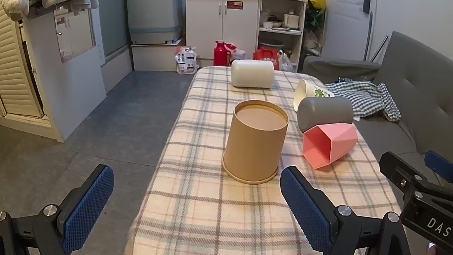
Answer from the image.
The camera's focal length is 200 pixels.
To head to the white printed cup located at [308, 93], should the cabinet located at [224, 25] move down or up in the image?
Down.
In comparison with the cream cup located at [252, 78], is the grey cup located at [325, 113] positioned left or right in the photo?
Right.
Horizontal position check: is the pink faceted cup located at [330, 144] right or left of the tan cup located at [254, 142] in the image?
Right.
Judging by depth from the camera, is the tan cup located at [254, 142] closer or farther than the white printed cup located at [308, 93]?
Closer.
